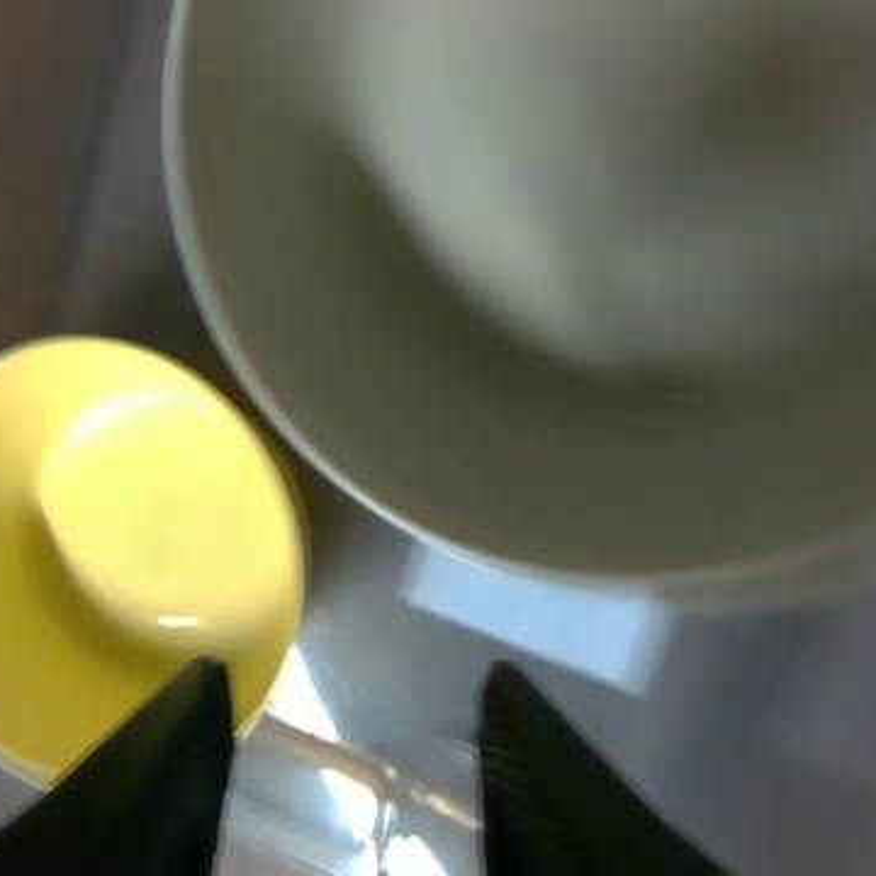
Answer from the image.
1. What is the distance between the camera and the yellow bowl seen at column 86, row 446? Roughly is fine.
The camera sees the yellow bowl seen at column 86, row 446 at a depth of 0.25 metres.
2. Is the tool tip left of the yellow bowl seen at column 86, row 446?
no
